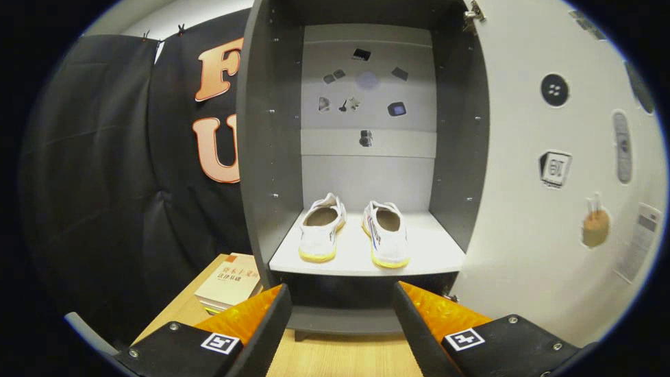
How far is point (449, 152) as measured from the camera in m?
0.439

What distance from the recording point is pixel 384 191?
57.2 cm

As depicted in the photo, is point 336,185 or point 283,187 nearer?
point 283,187

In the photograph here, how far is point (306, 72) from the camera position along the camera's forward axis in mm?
501

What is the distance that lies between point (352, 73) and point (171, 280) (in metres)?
1.145

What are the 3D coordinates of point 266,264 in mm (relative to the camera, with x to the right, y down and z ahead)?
(-110, 137, 326)

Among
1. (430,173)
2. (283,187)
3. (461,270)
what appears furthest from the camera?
(430,173)

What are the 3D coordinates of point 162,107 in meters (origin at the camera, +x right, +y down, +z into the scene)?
(-0.694, -0.376, 0.642)

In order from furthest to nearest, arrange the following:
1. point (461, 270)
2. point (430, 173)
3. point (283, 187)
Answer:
point (430, 173) → point (283, 187) → point (461, 270)

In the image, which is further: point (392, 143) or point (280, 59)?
point (392, 143)

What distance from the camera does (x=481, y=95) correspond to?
0.901ft

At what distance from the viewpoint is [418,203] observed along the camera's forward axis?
22.57 inches

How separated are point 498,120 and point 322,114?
1.324 ft

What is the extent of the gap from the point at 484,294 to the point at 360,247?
0.236 metres

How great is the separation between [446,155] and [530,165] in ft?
0.937

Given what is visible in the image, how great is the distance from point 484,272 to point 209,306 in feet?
2.009

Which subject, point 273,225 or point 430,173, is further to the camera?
point 430,173

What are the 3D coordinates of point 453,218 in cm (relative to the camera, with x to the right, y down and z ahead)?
(23.9, 6.8, 40.7)

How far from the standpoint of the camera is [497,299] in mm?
204

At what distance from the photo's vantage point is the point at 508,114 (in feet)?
0.693

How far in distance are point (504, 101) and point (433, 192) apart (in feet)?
1.143

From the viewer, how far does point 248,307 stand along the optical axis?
4.32 inches

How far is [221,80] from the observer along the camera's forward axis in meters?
0.616
